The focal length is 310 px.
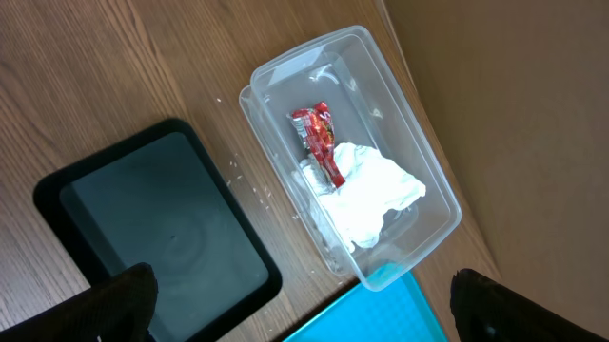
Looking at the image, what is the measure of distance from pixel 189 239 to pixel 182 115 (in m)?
0.17

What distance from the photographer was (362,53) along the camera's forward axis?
443 millimetres

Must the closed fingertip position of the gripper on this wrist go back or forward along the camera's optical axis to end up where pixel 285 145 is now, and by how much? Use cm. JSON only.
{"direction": "forward", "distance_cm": 29.6}

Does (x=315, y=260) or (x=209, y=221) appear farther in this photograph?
(x=315, y=260)

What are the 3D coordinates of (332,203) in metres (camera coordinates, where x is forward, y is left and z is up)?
(0.454, -0.038, -0.047)

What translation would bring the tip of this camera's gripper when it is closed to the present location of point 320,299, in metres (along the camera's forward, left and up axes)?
(0.378, -0.022, -0.163)

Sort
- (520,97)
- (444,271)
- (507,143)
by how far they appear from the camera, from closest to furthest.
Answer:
1. (520,97)
2. (507,143)
3. (444,271)

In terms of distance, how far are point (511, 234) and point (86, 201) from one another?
0.65 meters

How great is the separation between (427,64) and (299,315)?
467mm

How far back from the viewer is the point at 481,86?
1.535 feet

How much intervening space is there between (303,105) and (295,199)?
146 millimetres

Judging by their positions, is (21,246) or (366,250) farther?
(366,250)

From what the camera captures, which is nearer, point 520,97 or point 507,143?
point 520,97

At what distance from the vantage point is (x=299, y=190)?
18.31 inches

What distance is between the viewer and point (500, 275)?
600 mm

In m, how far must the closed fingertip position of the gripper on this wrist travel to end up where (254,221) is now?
0.36

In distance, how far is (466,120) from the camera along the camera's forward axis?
1.695 ft

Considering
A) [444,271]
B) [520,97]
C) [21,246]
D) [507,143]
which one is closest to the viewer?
[21,246]

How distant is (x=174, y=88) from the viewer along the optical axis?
42.9cm

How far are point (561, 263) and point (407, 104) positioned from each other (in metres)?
0.35

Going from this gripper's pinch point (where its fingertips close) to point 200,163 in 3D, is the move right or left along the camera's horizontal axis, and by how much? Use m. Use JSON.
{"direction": "left", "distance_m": 0.146}

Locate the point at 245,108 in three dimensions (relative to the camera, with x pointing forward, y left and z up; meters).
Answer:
(0.459, 0.090, 0.093)

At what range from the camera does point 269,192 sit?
461 mm

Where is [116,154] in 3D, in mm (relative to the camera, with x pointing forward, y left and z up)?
(394, 243, 22)

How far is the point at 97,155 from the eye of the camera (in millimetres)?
387

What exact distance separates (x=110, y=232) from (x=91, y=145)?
112 millimetres

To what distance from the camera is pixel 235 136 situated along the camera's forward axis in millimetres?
451
